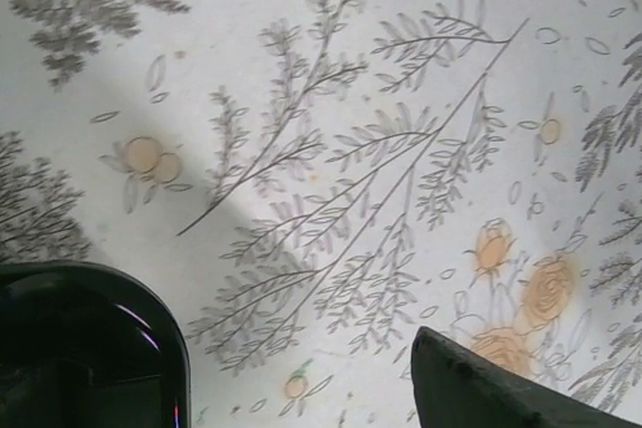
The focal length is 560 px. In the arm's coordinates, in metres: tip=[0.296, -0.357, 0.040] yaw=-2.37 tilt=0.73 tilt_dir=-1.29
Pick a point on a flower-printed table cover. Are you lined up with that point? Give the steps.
Flower-printed table cover: pixel (372, 142)
Spot straight below the gripper: (217, 307)
Offset right in the picture ≈ 0.052 m
Offset up in the picture ≈ 0.051 m
Picture right, in the arm's axes = (cos(yaw), sin(yaw)) = (cos(-2.37), sin(-2.37)) = (-0.717, -0.697)
Picture up, in the arm's axes = (-sin(yaw), cos(yaw)) = (0.697, -0.717)
Move = offset right × picture right + offset up × picture up = 0.052 × (-0.717, -0.697) + 0.051 × (0.697, -0.717) = (-0.002, -0.073) m
Target = tip + move = (0.296, -0.357) + (-0.002, -0.073) = (0.294, -0.430) m
Length of the move = √((-0.002)² + (-0.073)²) = 0.073 m
Lined up (within 0.02 m)? 0.073 ≥ 0.02, so no
